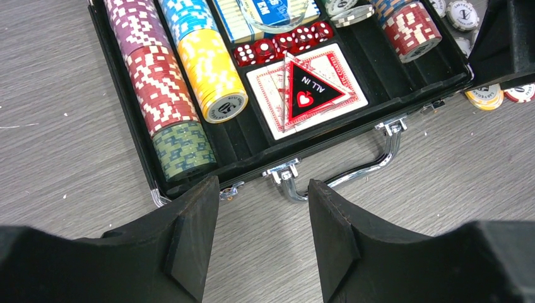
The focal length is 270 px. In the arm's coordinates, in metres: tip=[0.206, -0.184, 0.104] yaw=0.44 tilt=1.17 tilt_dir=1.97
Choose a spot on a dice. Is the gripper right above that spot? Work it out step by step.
Dice: pixel (264, 50)
Where the gripper would land: (253, 204)
Gap right in the picture ≈ 0.006 m
Gap up in the picture ≈ 0.131 m
Picture right, in the arm's axes = (cos(yaw), sin(yaw)) = (cos(0.44), sin(0.44)) = (0.905, 0.426)
Picture up, in the arm's axes = (-sin(yaw), cos(yaw)) = (-0.426, 0.905)
Move = gap right × picture right + gap up × picture up = 0.006 × (0.905, 0.426) + 0.131 × (-0.426, 0.905) = (-0.050, 0.121) m
New position = tip + move = (0.206, -0.184) + (-0.050, 0.121) = (0.156, -0.063) m
Length of the move = √((-0.050)² + 0.121²) = 0.131 m
Lined up (within 0.02 m)? 0.131 ≥ 0.02, so no
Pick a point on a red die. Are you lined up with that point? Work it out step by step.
Red die: pixel (322, 31)
Where the gripper would land: (253, 204)
Gap right in the picture ≈ 0.059 m
Gap up in the picture ≈ 0.154 m
Picture right, in the arm's axes = (cos(yaw), sin(yaw)) = (cos(0.44), sin(0.44)) = (0.905, 0.426)
Picture up, in the arm's axes = (-sin(yaw), cos(yaw)) = (-0.426, 0.905)
Move = gap right × picture right + gap up × picture up = 0.059 × (0.905, 0.426) + 0.154 × (-0.426, 0.905) = (-0.012, 0.165) m
New position = tip + move = (0.206, -0.184) + (-0.012, 0.165) = (0.194, -0.019) m
Length of the move = √((-0.012)² + 0.165²) = 0.165 m
Lined up (within 0.02 m)? 0.165 ≥ 0.02, so no
